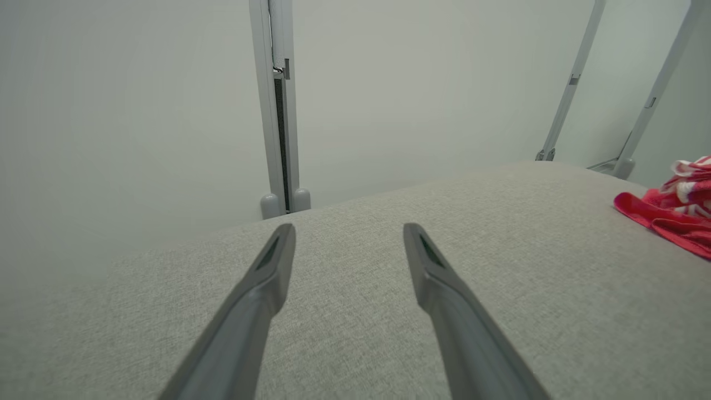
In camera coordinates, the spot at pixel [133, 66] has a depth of 16 in.
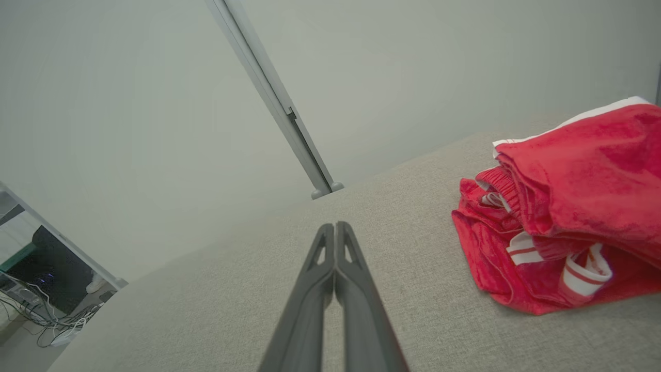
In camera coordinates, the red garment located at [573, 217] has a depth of 5 in.
